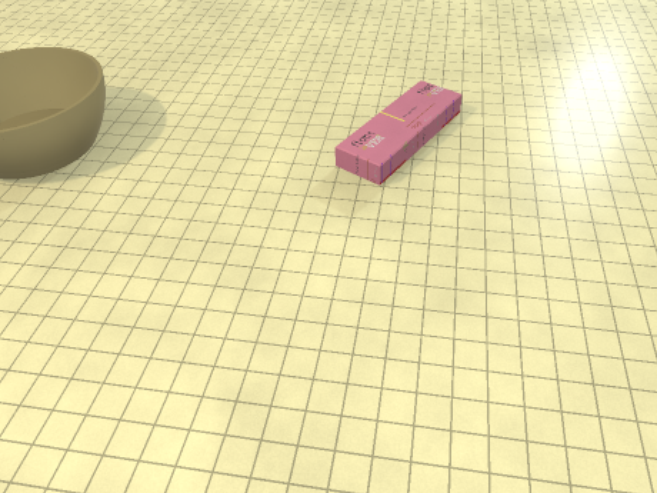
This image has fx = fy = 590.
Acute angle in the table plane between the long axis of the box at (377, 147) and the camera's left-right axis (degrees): 52 deg
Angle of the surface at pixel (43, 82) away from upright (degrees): 21 deg
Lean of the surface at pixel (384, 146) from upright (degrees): 90 deg
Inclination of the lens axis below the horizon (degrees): 45 deg
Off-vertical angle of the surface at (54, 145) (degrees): 18 deg
